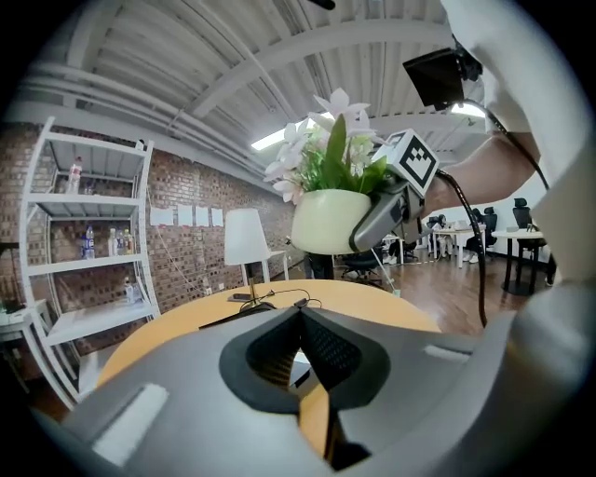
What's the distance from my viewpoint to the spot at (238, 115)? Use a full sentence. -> From where the picture was taken, the spot at (238, 115) is about 5.4 feet away.
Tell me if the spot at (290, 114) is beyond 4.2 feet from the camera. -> Yes.
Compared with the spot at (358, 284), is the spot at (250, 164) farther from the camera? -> Yes.
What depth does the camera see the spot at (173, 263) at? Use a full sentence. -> The distance between the lens and the spot at (173, 263) is 4.6 feet.
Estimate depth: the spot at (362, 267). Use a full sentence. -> In this image, the depth of the spot at (362, 267) is roughly 7.2 feet.
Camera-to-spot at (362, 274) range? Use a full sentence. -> The z-distance from the camera to the spot at (362, 274) is 8.0 feet.
